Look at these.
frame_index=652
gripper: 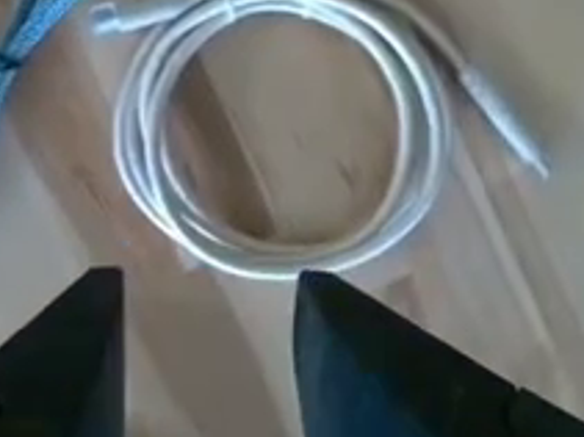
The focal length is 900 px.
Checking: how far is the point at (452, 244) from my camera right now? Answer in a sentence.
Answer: From the viewpoint of this photo, the point at (452, 244) is 0.411 m away.
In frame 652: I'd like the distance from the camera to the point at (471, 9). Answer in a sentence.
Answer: The distance between the camera and the point at (471, 9) comes out to 0.402 m.
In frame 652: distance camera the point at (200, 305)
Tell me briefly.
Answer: The point at (200, 305) sits 0.404 m from the camera.
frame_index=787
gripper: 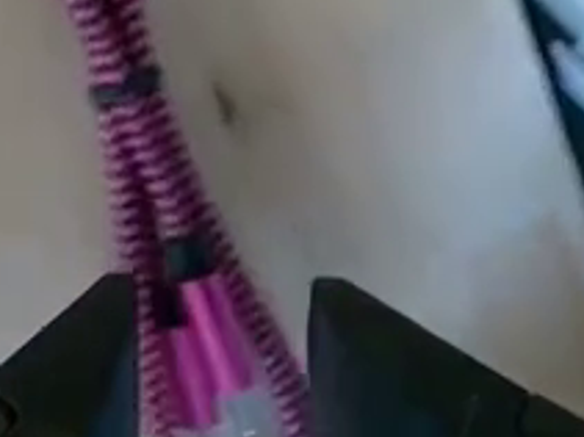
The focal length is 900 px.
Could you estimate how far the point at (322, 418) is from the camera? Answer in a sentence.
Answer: The estimated depth of the point at (322, 418) from the camera is 0.099 m.
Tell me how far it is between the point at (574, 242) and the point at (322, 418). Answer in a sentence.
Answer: The point at (574, 242) and the point at (322, 418) are 0.096 m apart.
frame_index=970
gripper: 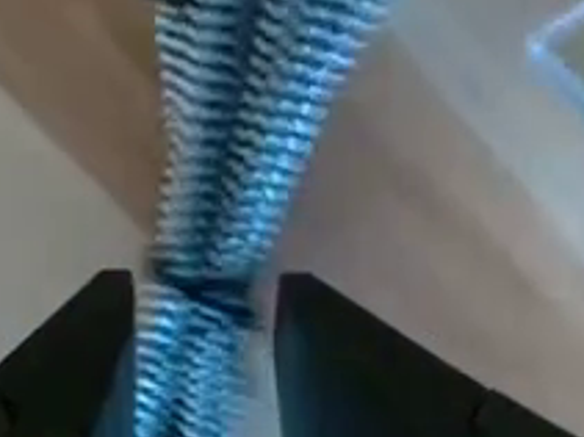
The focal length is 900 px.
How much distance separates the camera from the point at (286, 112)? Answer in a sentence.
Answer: The distance from the camera to the point at (286, 112) is 0.113 m.
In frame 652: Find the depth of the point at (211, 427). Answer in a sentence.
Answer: The estimated depth of the point at (211, 427) from the camera is 0.410 m.
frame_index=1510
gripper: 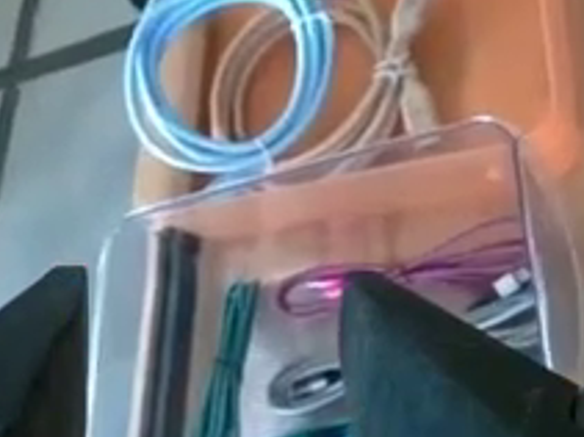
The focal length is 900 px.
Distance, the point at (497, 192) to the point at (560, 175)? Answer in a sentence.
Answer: Measured point to point, the point at (497, 192) and the point at (560, 175) are 0.033 m apart.
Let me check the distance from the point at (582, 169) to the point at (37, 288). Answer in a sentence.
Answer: The estimated distance from the point at (37, 288) to the point at (582, 169) is 0.442 m.
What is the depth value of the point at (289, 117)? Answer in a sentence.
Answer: Along the camera's viewing axis, the point at (289, 117) is 0.557 m out.
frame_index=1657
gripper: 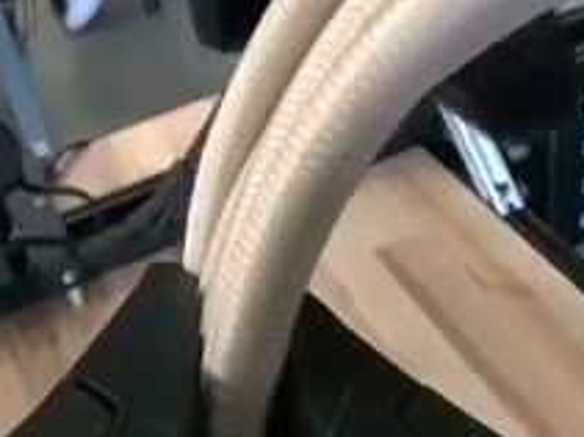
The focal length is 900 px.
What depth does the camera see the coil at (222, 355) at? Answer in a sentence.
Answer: The estimated depth of the coil at (222, 355) from the camera is 0.084 m.
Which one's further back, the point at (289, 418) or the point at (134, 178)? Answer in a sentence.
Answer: From the camera's viewpoint, the farther of the point at (289, 418) and the point at (134, 178) is the point at (134, 178).
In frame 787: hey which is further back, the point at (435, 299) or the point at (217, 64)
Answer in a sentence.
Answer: Given the point at (435, 299) and the point at (217, 64), the farther one from the lens is the point at (435, 299).
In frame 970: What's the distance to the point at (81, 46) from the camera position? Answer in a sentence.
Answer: From the lens, the point at (81, 46) is about 0.120 m away.
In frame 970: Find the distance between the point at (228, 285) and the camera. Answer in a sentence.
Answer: Seen from the camera, the point at (228, 285) lies at a depth of 0.120 m.
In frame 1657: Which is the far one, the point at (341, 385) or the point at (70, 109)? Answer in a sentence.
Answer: Of the point at (341, 385) and the point at (70, 109), the one with the larger depth is the point at (70, 109).
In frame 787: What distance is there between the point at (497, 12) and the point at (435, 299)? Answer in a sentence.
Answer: The estimated distance from the point at (435, 299) to the point at (497, 12) is 0.052 m.
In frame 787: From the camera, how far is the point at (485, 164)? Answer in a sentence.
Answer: From the lens, the point at (485, 164) is about 0.169 m away.
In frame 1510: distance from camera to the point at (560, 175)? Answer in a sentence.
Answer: The point at (560, 175) appears at a camera distance of 0.502 m.
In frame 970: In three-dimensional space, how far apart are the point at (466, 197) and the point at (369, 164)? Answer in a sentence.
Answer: A string stretched from the point at (466, 197) to the point at (369, 164) would measure 0.015 m.
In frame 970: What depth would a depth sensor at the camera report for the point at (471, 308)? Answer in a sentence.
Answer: The distance between the camera and the point at (471, 308) comes out to 0.141 m.
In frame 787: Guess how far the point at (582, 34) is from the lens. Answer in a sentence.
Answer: The camera is separated from the point at (582, 34) by 0.160 m.
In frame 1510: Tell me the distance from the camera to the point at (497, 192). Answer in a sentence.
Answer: The distance between the lens and the point at (497, 192) is 0.504 m.
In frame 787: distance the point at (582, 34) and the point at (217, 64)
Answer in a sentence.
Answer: The actual distance between the point at (582, 34) and the point at (217, 64) is close to 0.063 m.
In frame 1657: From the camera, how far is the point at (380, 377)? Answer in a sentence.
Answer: The distance between the lens and the point at (380, 377) is 0.079 m.
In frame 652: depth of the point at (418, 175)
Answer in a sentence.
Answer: Looking through the camera, the point at (418, 175) is about 0.389 m away.
